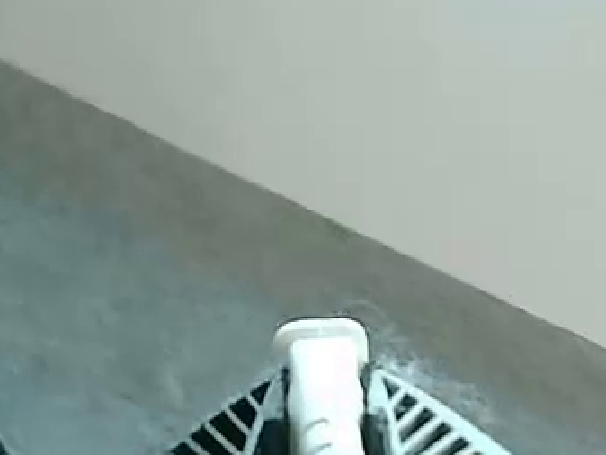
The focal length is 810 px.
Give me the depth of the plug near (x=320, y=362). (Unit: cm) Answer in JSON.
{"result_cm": 12.4}
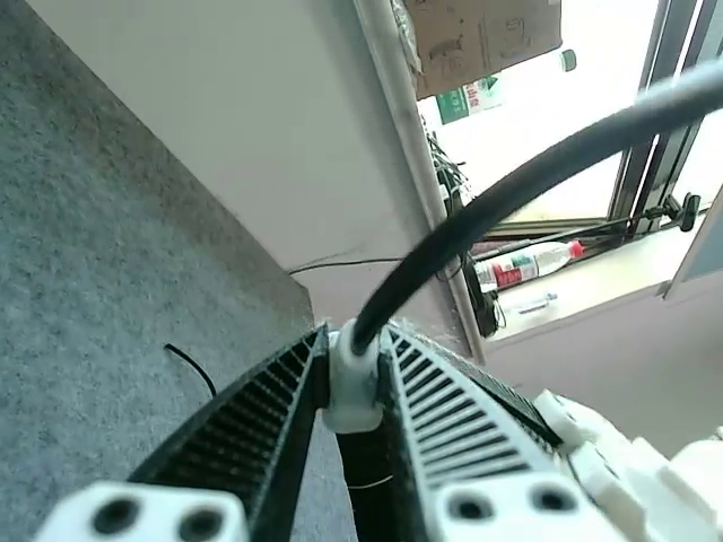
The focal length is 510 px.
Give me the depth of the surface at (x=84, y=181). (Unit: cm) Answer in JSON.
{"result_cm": 39.3}
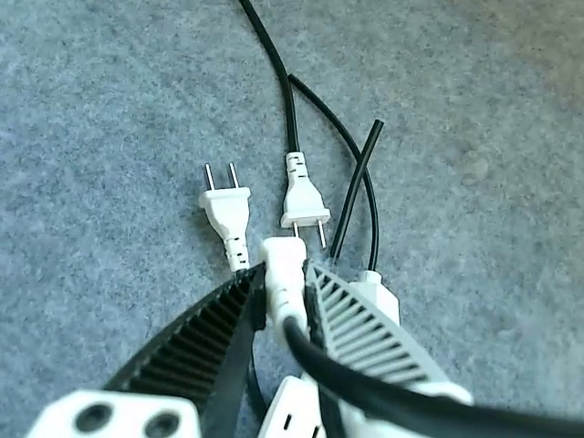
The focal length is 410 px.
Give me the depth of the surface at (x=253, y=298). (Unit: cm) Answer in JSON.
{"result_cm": 11.6}
